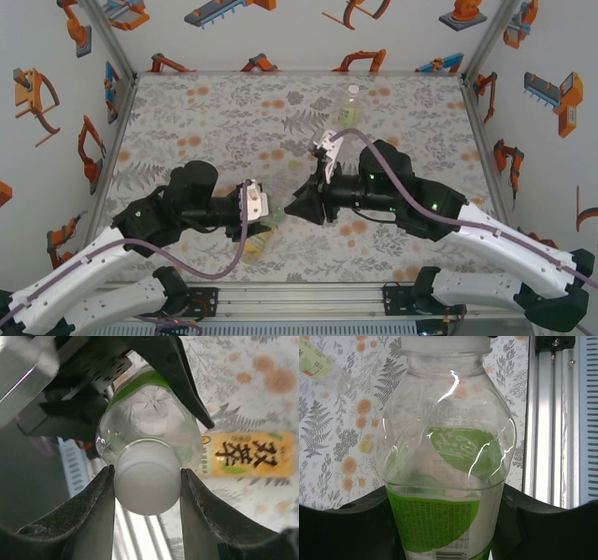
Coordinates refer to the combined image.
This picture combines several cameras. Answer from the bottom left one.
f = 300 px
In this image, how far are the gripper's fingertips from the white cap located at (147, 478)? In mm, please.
approximately 13 millimeters

